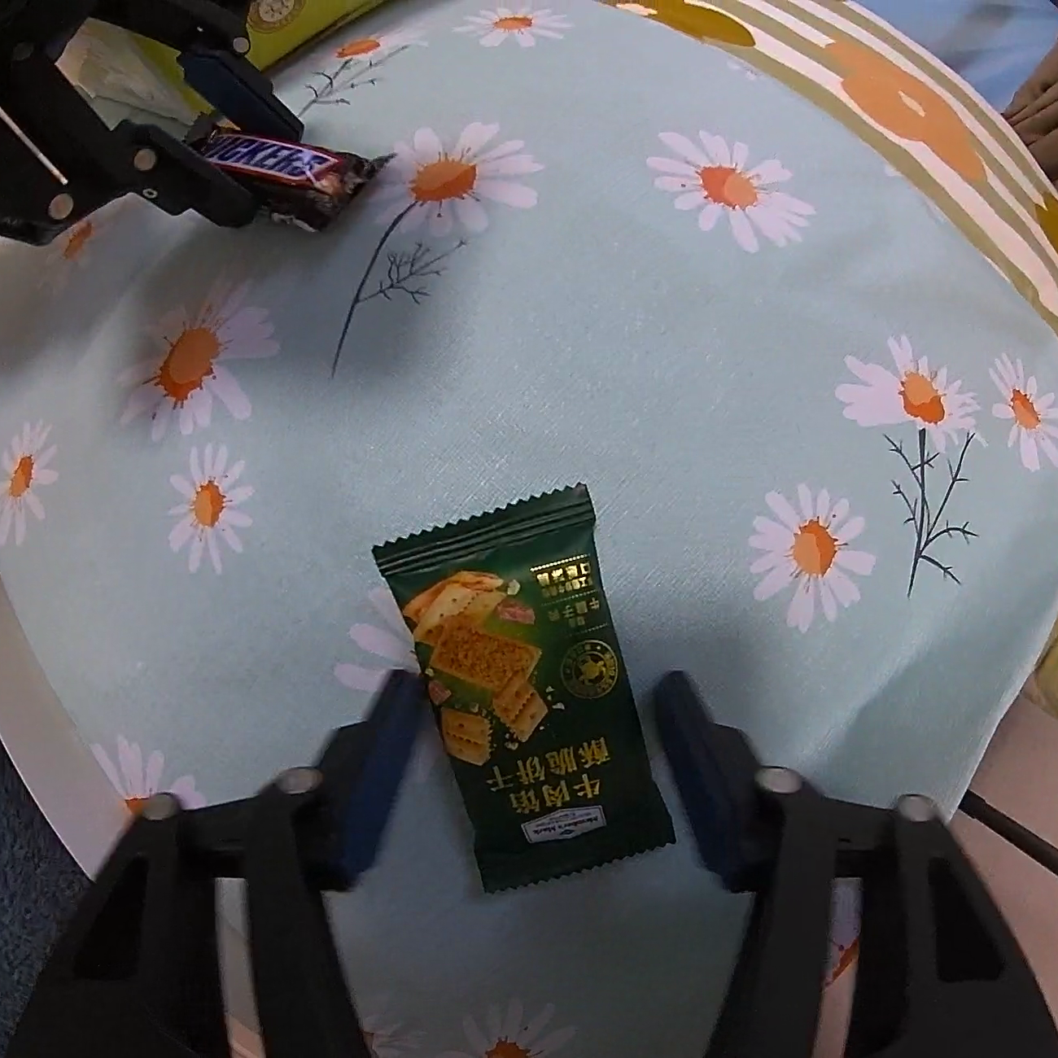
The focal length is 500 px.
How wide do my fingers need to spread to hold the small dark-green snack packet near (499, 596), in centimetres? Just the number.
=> 4.6
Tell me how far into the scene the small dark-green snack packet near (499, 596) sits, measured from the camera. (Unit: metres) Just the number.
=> 0.113
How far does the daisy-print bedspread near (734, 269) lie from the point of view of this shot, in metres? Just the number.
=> 0.126
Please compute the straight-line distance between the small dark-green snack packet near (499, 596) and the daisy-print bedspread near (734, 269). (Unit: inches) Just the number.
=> 4.7
